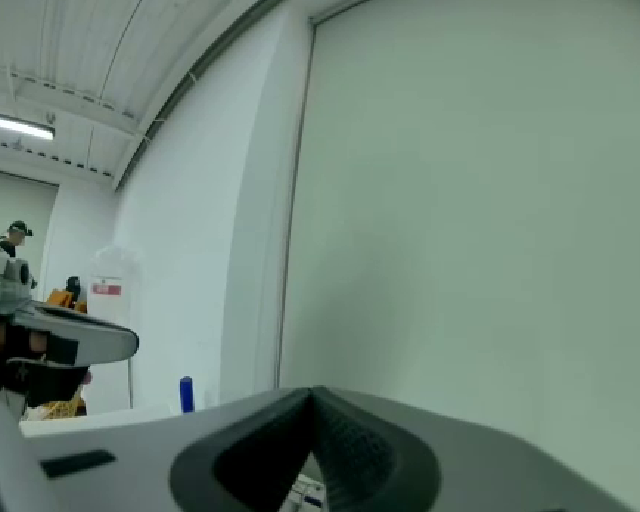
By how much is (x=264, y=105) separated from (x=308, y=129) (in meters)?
0.164

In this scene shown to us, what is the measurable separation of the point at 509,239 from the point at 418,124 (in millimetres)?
338

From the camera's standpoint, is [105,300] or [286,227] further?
[105,300]

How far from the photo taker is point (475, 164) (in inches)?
15.54

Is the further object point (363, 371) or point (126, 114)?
point (126, 114)

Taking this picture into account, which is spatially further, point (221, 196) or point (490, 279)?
point (221, 196)

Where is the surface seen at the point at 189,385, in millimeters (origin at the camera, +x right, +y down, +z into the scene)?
(-292, 288, 401)

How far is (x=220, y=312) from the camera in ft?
1.622

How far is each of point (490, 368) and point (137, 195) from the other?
2373mm

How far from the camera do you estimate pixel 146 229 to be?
110.6 cm

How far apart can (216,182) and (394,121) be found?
21.50 inches

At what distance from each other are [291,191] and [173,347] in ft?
2.139

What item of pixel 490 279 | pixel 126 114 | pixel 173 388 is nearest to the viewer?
pixel 490 279

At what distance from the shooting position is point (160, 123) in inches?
72.70

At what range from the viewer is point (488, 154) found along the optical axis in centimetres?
38.2

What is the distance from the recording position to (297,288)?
1.865 feet

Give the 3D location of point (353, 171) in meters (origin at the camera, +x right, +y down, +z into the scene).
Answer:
(0.086, -0.217, 0.558)

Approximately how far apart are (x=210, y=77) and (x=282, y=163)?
114.1cm

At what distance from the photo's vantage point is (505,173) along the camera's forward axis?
35.9 centimetres

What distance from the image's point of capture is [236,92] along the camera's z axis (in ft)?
2.501

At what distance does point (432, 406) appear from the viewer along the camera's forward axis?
13.15 inches

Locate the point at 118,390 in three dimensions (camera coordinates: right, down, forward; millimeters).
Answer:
(-1184, 770, 876)

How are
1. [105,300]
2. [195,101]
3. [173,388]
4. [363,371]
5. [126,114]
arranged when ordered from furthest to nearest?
[126,114]
[195,101]
[105,300]
[173,388]
[363,371]
